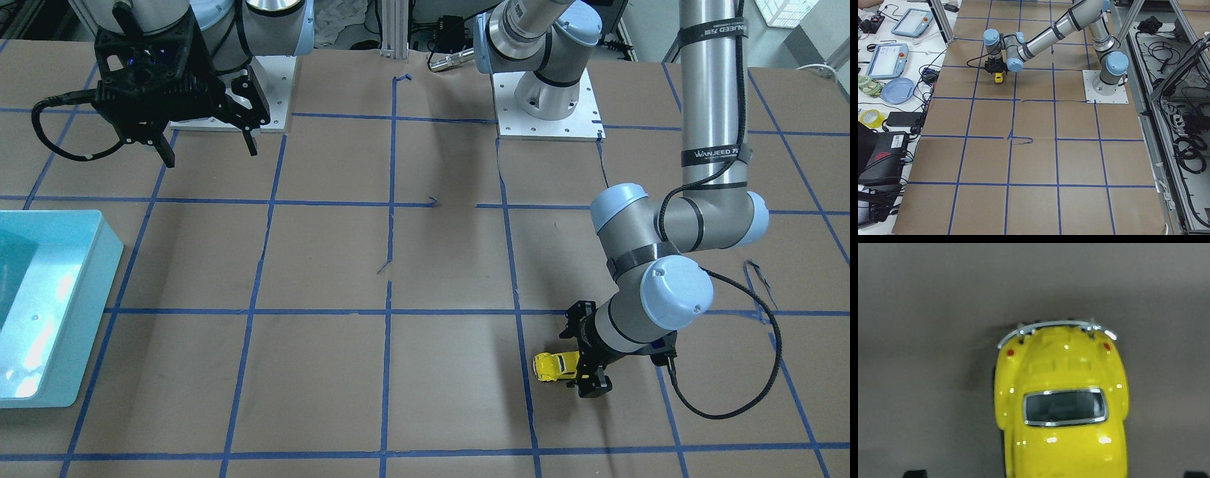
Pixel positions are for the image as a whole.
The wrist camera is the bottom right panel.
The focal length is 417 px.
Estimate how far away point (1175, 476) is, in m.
0.170
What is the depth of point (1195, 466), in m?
0.169
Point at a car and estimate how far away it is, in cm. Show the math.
Pixel: (1061, 429)
Edges: (1003, 435), (1125, 432)
Span in pixels = √((1125 - 1003)² + (435 - 432)²) = 122 px
Real span ≈ 4.0 cm
Depth = focal length · real span / span in pixels = 417 · 4.0 / 122 = 13.7 cm
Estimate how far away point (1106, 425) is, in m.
0.131
